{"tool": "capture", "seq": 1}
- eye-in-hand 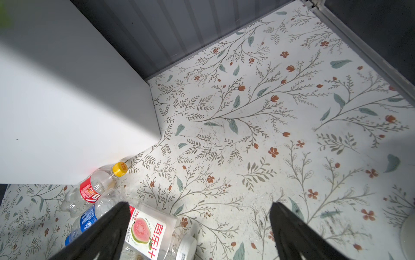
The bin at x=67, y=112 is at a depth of 20 cm.
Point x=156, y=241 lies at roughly 24 cm from the camera.
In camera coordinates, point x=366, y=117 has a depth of 24 cm.
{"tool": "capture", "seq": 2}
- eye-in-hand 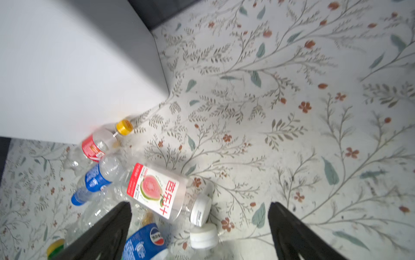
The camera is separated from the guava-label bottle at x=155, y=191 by 23 cm.
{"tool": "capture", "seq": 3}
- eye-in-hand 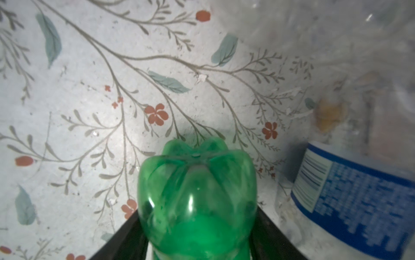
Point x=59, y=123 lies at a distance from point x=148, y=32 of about 8 cm.
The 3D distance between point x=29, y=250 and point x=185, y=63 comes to 18 cm.
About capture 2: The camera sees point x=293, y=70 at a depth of 24 cm.
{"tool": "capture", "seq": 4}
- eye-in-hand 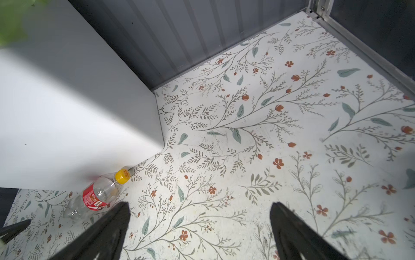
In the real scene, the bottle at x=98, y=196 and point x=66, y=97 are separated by 23 cm, point to point.
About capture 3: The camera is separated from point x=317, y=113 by 12 cm.
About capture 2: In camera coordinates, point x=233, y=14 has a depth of 32 cm.
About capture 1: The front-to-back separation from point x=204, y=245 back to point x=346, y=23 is 10 cm.
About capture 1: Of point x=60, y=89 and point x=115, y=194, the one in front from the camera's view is point x=60, y=89.
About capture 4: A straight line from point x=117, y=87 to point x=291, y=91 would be 35 cm long.
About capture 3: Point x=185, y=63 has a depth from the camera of 10 cm.
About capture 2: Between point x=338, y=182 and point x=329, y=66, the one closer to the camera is point x=338, y=182.
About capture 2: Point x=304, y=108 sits 22 cm from the camera.
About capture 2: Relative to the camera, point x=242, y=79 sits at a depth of 27 cm.
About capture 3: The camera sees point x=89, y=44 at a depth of 9 cm.
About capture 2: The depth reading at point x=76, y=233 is 25 cm.
